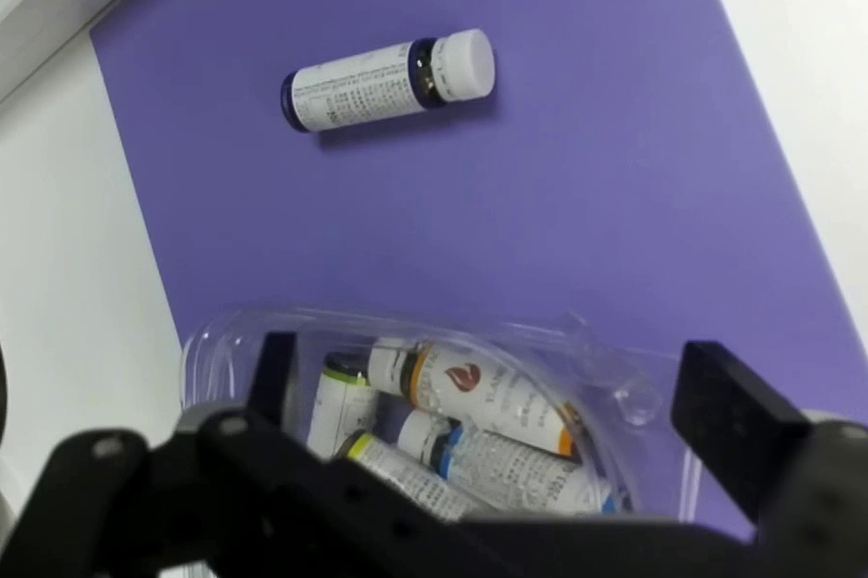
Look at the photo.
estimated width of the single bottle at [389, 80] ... 2.4 centimeters.
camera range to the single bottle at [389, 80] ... 24.1 centimeters.
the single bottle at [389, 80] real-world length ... 8.1 centimeters.
